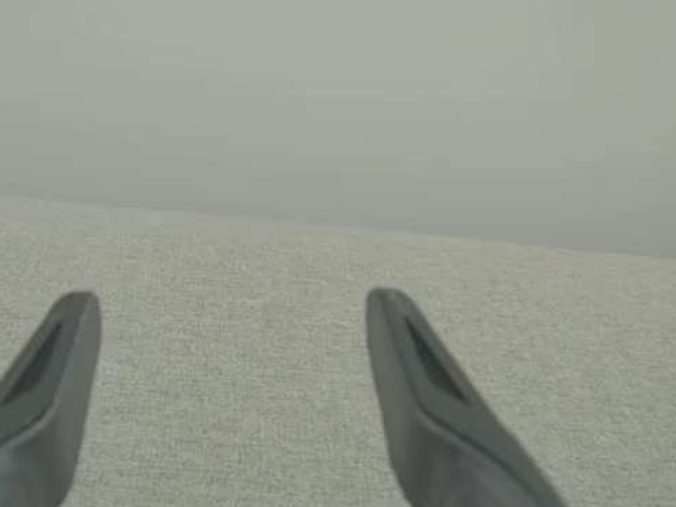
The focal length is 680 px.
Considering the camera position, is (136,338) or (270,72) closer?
(136,338)

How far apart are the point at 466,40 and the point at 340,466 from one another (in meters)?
0.478

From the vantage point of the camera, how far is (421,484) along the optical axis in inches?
3.28

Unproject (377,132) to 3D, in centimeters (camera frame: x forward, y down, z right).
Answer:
(68.8, -12.1, 3.7)

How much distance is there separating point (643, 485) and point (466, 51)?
0.448m

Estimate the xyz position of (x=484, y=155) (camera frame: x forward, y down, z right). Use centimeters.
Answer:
(71.2, -9.8, 14.2)

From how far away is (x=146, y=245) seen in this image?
408mm

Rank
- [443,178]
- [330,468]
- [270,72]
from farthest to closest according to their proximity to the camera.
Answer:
[443,178] > [270,72] > [330,468]

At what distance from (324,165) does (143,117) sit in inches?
7.52

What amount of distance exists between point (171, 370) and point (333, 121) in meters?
0.419

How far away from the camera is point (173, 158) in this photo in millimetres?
682

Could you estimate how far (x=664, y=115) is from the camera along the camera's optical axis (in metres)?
0.711

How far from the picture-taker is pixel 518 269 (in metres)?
0.476

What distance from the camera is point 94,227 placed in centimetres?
42.2

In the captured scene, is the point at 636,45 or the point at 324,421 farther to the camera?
the point at 636,45

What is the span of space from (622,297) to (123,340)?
0.316m

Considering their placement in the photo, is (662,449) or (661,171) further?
(661,171)

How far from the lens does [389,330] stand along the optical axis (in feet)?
0.320

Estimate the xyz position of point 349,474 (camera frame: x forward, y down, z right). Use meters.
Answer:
(0.279, 0.090, 0.005)

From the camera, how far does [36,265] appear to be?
364 mm

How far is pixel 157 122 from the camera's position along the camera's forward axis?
0.662 m

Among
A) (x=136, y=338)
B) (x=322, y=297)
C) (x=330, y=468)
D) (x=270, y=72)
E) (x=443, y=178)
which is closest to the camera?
(x=330, y=468)

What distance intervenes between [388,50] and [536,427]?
42.1 cm
